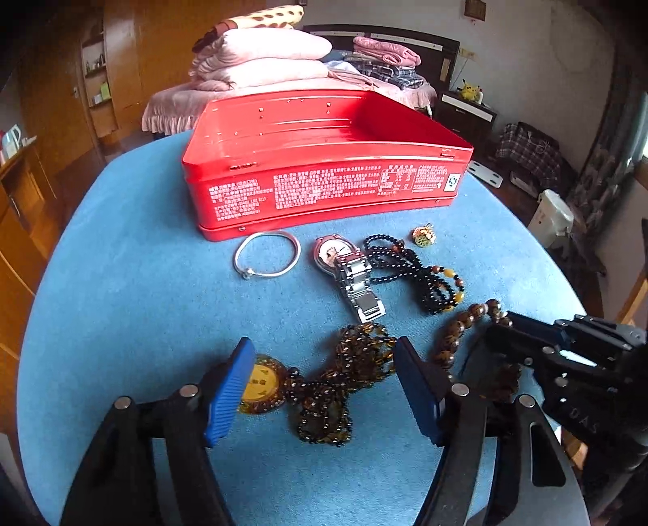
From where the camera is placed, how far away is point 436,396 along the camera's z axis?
0.228ft

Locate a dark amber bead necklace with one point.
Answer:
(344,384)

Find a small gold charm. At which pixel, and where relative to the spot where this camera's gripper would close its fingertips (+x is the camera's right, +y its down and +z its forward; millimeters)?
(423,237), offset (79, -65, 54)

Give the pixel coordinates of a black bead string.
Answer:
(417, 271)

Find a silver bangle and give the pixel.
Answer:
(267, 254)

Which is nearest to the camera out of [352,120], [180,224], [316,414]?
[316,414]

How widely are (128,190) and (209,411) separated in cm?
31.5

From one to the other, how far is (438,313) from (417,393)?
0.08 m

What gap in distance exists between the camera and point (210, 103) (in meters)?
0.25

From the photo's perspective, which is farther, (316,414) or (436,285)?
(436,285)

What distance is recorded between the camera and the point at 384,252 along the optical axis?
16.8 cm

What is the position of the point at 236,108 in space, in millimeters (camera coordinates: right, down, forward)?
(-121, -233, 273)

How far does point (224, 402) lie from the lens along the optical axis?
69 millimetres

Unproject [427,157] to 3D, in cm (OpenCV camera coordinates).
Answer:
(8.4, -9.6, 17.3)

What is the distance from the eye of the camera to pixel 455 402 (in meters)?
0.07

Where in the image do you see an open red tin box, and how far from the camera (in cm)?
[324,182], 16.8 cm

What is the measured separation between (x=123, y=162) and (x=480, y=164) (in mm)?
2121

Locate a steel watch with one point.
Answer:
(348, 271)

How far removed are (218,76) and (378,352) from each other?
128.9 centimetres

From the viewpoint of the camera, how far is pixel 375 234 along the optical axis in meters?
0.19

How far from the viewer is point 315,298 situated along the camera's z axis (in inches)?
6.06

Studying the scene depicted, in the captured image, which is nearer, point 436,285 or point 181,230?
point 436,285

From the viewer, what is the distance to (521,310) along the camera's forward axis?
15.4 cm
